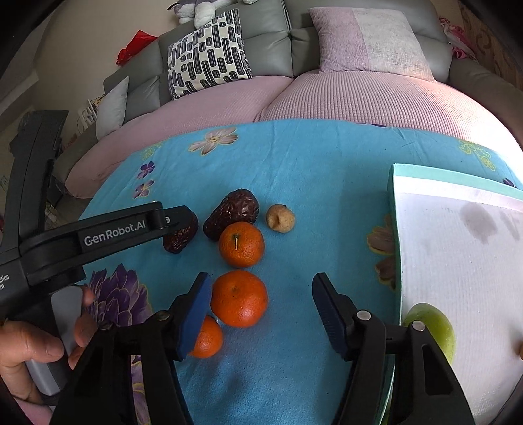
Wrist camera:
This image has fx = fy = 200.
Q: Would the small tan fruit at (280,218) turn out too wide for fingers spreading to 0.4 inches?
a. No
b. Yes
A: b
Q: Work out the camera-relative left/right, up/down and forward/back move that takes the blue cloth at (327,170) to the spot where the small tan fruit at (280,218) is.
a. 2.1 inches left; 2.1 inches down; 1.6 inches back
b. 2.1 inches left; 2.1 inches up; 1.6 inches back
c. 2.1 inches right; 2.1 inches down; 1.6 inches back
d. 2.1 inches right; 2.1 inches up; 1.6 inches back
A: a
